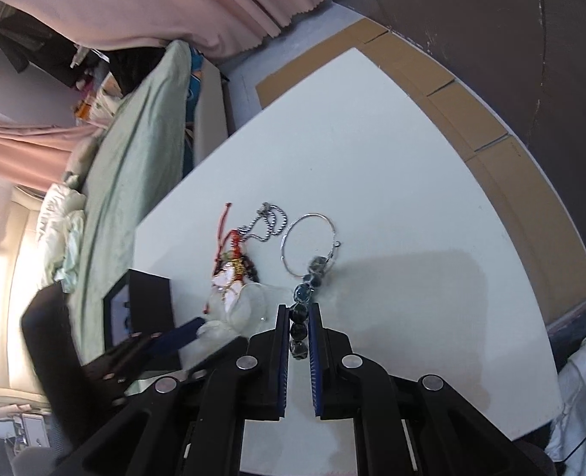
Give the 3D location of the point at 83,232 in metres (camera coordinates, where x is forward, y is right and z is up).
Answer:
(0.842, -0.879, 0.029)

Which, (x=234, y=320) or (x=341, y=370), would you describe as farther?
(x=234, y=320)

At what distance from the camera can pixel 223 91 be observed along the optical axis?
129.2cm

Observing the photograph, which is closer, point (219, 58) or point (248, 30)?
point (248, 30)

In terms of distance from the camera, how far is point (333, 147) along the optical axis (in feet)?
0.698

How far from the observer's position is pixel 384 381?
0.216ft

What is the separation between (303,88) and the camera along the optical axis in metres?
0.259

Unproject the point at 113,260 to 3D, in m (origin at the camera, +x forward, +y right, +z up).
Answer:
(0.461, -0.380, -0.044)

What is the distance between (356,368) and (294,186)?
176 mm

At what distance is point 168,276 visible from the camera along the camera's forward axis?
0.308 meters

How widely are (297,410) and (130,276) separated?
0.226 metres

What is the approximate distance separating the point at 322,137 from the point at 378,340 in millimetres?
174

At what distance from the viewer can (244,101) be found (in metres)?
1.205

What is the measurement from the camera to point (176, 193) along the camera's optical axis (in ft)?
1.169

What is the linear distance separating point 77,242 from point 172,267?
2.929ft

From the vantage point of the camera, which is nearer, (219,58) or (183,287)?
(183,287)

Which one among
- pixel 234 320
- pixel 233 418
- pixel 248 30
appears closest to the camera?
pixel 233 418

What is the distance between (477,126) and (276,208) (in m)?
0.654

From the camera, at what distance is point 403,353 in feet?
0.446

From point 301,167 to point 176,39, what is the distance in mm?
1513

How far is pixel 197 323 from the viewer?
22.0 cm

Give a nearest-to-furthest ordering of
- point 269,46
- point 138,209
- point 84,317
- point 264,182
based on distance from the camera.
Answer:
point 264,182, point 138,209, point 84,317, point 269,46

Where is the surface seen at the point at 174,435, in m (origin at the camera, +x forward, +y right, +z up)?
(0.051, -0.033, -0.053)
